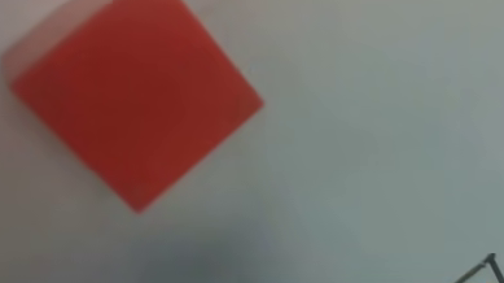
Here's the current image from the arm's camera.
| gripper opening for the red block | 40 millimetres |
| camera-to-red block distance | 175 millimetres |
